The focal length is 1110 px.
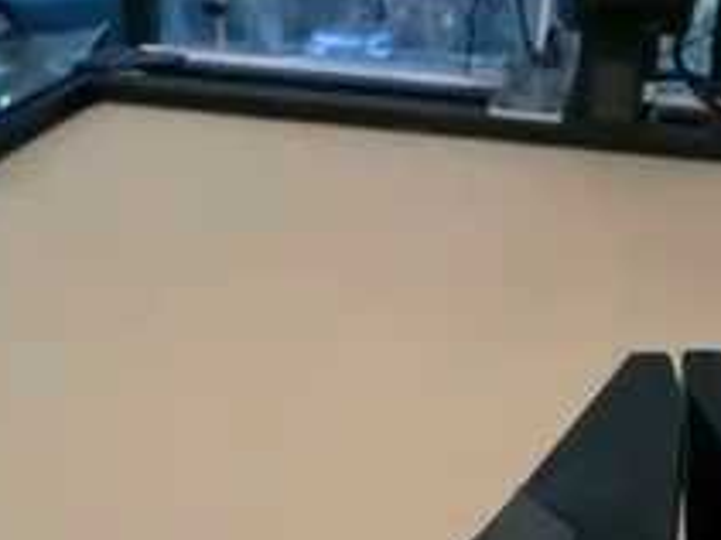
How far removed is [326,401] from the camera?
44.9cm

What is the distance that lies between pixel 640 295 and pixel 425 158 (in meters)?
0.222

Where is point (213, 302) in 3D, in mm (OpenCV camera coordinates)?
(-64, 14, 530)

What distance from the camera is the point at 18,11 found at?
3.114 m

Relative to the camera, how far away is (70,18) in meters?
3.067

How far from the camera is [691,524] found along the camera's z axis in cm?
8.9

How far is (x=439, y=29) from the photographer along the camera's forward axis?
10.867 feet

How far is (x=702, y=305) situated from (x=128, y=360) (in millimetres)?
263

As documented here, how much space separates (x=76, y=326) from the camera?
1.668 feet

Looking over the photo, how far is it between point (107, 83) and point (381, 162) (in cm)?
22.1

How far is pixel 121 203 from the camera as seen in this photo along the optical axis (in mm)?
640

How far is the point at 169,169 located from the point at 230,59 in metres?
0.220

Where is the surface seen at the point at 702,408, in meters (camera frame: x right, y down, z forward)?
(0.028, 0.011, 0.088)

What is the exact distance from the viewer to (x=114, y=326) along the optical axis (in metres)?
0.508

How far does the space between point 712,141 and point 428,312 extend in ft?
0.994

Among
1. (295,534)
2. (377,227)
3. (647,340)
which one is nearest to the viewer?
(295,534)

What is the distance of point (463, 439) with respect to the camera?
0.422 metres

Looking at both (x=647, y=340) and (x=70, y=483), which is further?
(x=647, y=340)

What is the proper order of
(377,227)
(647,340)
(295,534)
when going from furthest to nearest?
(377,227) > (647,340) > (295,534)

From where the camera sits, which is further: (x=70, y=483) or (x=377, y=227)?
(x=377, y=227)

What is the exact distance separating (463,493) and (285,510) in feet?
0.199

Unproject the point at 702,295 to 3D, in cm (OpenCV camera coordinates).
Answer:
(16.9, 1.3, 53.2)

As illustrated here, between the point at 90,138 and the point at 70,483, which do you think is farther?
the point at 90,138
